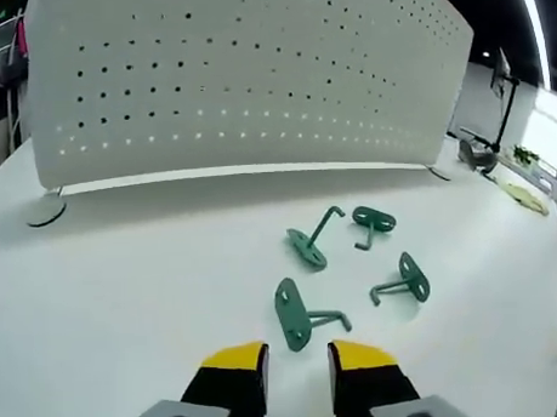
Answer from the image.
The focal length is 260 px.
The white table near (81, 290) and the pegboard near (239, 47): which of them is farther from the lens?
pegboard
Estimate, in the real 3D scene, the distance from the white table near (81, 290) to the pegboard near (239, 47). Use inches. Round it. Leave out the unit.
10
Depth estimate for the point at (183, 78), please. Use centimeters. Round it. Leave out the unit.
22
